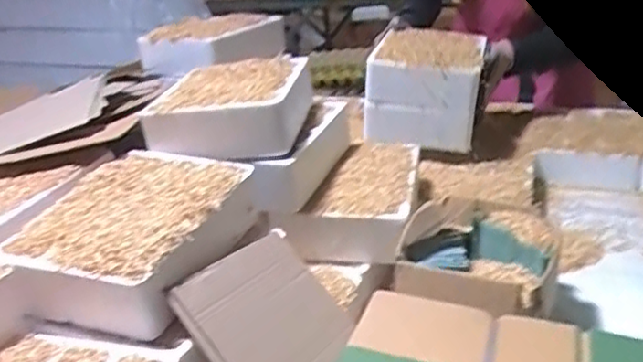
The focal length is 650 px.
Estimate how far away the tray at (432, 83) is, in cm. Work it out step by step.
Endpoints: (425, 28), (425, 148)
True span ≈ 21.5 cm
Apparent span = 148 - 28 = 120 px
Depth = focal length · true span / apparent span = 650 · 21.5 / 120 = 116.5 cm
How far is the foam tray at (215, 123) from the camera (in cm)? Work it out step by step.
Endpoints: (139, 121), (313, 100)
True span ≈ 24.2 cm
Apparent span = √((313 - 139)² + (121 - 100)²) = 175 px
Depth = focal length · true span / apparent span = 650 · 24.2 / 175 = 89.9 cm
